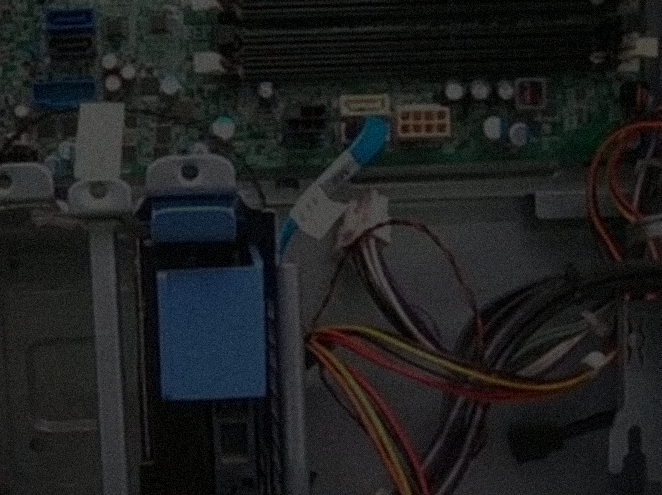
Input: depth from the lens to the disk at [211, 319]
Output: 16 cm
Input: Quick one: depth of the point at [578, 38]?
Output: 32 cm
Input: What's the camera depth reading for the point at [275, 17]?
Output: 30 cm
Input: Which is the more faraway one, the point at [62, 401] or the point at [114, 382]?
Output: the point at [62, 401]
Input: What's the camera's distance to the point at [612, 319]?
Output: 30 cm
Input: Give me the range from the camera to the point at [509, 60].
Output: 31 cm
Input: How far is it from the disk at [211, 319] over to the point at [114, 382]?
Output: 2 cm
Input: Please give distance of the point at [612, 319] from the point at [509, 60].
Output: 10 cm
